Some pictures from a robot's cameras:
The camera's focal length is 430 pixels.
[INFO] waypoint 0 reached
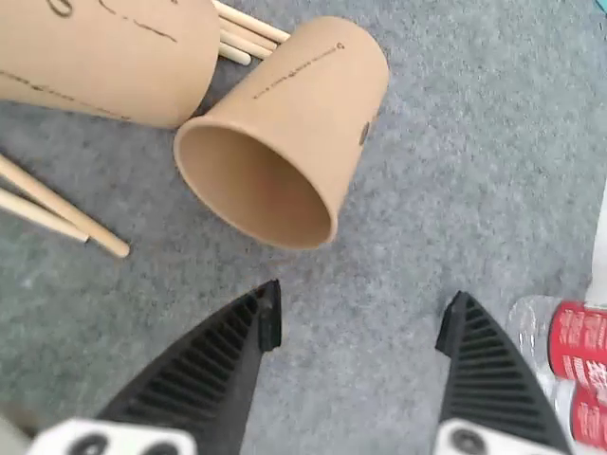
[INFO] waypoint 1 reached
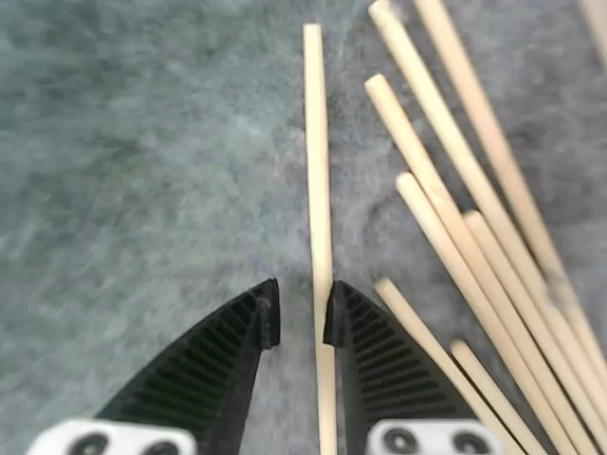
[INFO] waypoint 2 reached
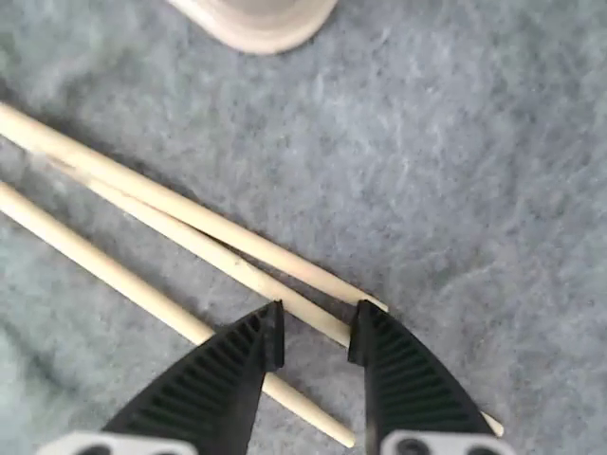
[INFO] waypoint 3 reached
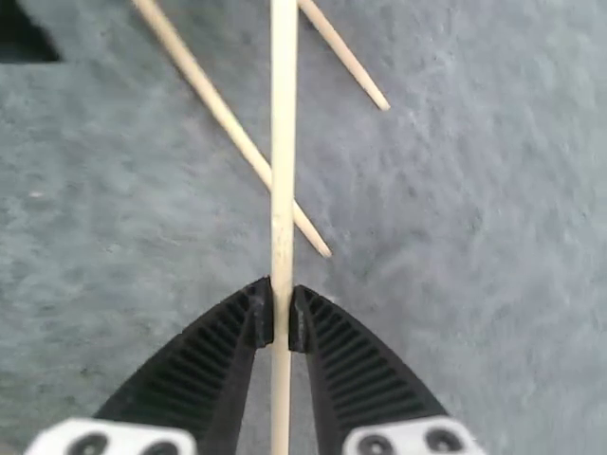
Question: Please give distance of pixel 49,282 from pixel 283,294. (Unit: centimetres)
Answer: 8.5 cm

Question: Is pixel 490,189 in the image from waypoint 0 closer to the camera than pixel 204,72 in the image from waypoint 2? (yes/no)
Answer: no

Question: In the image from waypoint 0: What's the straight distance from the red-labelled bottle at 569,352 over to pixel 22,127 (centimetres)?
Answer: 30.2 cm

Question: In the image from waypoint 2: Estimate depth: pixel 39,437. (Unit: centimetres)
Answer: 16.4 cm

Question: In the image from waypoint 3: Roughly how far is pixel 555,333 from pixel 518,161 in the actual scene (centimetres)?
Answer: 10.5 cm

